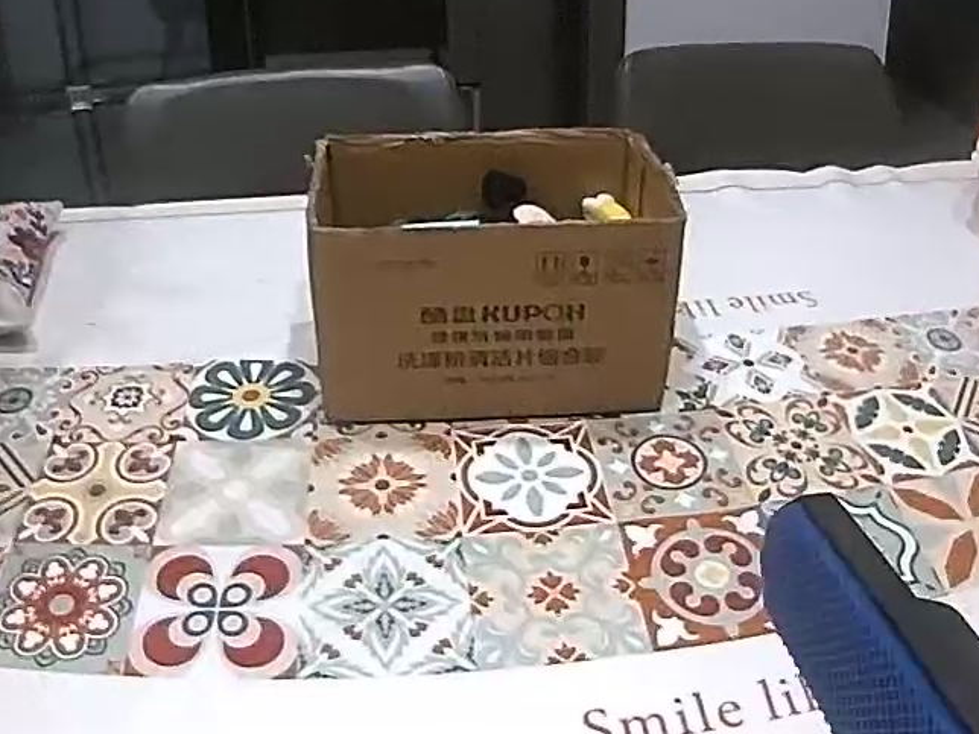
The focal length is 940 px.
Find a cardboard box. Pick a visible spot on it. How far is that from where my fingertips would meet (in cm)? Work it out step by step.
Where the fingertips would meet: at (375, 479), depth ~ 13.1 cm
Cardboard box: at (502, 316), depth ~ 58.2 cm
Forward = object depth - fingertip depth = 58.2 - 13.1 = 45.1 cm
Right of the fingertips ~ 7.9 cm
Down from the fingertips ~ 1.6 cm
Straight-line distance = sqrt(forward**2 + right**2 + down**2) = sqrt(45.1**2 + 7.9**2 + 1.6**2) = 45.8 cm
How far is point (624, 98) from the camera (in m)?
0.994
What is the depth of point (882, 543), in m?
0.482
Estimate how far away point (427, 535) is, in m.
0.531
